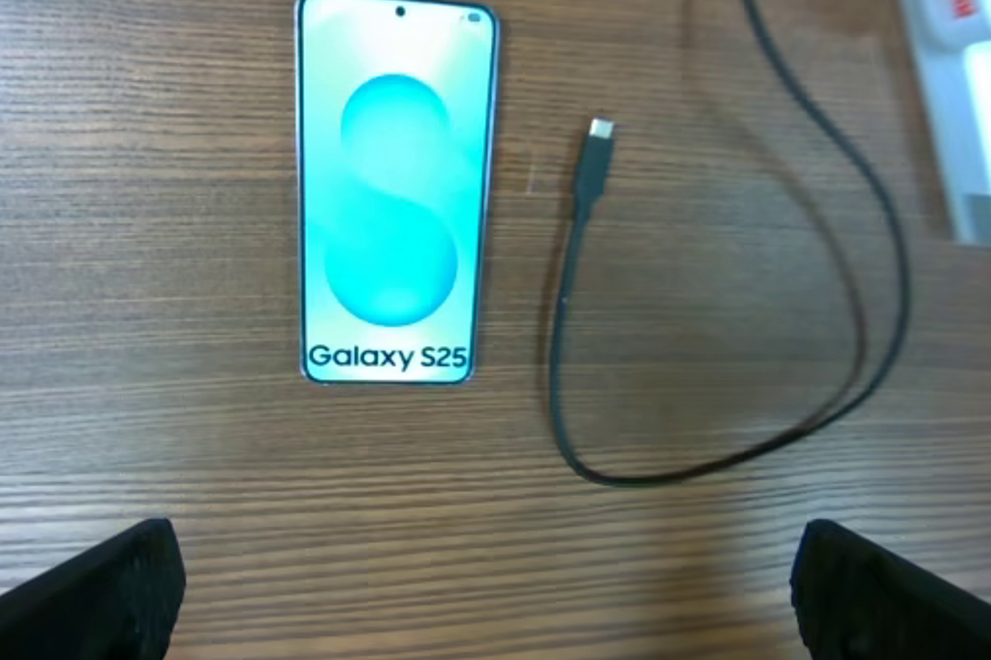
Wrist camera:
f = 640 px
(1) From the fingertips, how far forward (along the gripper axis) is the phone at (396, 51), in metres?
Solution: ~0.172 m.
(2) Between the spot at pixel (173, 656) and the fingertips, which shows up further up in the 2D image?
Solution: The fingertips.
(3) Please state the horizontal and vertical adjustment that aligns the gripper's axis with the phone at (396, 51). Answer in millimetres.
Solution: 34 mm to the left; 62 mm up.
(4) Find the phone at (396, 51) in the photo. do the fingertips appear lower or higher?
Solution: Lower.
